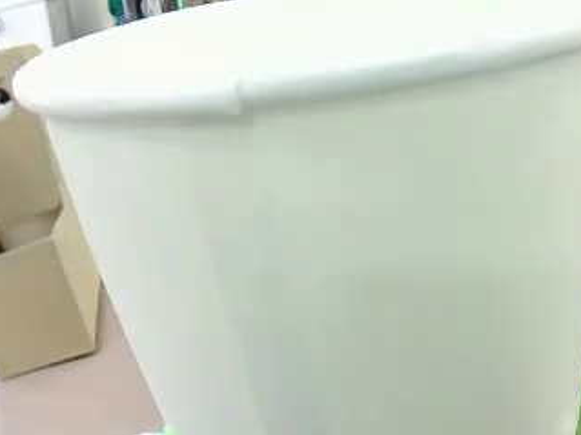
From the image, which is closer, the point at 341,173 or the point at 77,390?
the point at 341,173

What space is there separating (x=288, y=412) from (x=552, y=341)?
0.033 m

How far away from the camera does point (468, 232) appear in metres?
0.063

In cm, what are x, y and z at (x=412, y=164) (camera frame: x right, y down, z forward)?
(1.1, -0.5, 5.9)

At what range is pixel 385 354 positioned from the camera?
0.225 ft

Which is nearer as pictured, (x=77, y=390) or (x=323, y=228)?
(x=323, y=228)

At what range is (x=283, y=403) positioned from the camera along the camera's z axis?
0.074m

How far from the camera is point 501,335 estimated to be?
0.071 meters

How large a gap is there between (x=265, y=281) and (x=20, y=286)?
1.389ft

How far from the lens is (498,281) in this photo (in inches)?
2.66

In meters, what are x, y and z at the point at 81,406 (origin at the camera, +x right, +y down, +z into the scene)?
(-0.139, 0.123, 0.410)

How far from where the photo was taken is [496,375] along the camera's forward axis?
73mm

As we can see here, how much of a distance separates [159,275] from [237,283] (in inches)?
0.41

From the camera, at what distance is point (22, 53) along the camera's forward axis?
18.96 inches

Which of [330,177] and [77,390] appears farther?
[77,390]

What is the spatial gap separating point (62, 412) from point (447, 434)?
0.386m

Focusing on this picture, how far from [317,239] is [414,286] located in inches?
0.44

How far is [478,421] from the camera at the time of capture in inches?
2.98

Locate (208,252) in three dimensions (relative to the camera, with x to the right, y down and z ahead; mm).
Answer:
(-8, 3, 66)

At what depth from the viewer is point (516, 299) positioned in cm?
7.0
